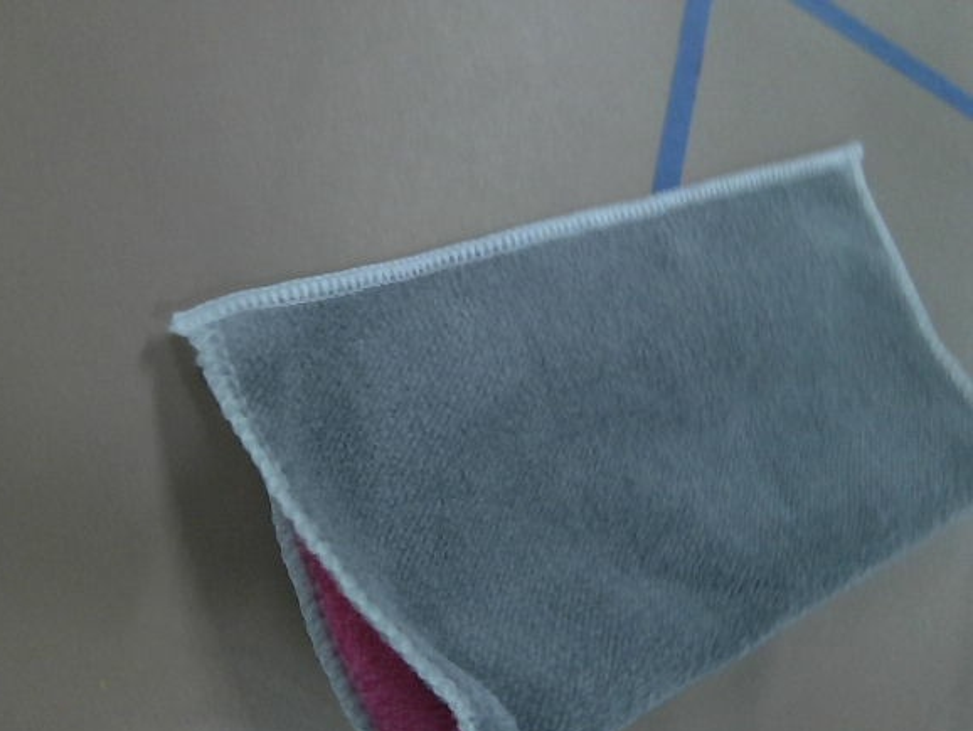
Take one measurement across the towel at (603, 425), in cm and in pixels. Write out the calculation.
Physical span ≈ 13.6 cm
Edge pixels: (515, 227), (713, 670)
Span in pixels = √((713 − 515)² + (670 − 227)²) = 485 px
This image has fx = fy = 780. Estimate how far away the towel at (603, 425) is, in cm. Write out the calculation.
Distance from the camera = focal length × physical span / span in pixels = 780 × 13.6 / 485 = 21.9 cm
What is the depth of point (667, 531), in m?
0.222
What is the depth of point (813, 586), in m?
0.243
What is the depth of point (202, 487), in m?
0.176
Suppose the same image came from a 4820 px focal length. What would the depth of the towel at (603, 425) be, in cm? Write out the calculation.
Distance from the camera = focal length × physical span / span in pixels = 4820 × 13.6 / 485 = 135.2 cm
